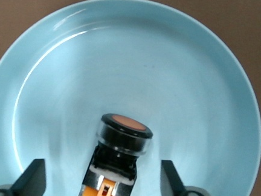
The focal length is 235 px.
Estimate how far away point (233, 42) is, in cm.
16.2
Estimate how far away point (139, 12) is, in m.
0.151
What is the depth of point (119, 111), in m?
0.163
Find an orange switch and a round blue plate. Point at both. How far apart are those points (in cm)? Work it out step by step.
Orange switch: at (114, 172), depth ~ 13.7 cm
Round blue plate: at (121, 60), depth ~ 16.0 cm
Gap in the image plane ~ 6.8 cm
Depth gap = 16.0 - 13.7 = 2.3 cm
Total distance = sqrt(gap in the image plane**2 + depth gap**2) = sqrt(6.8**2 + 2.3**2) = 7.2 cm
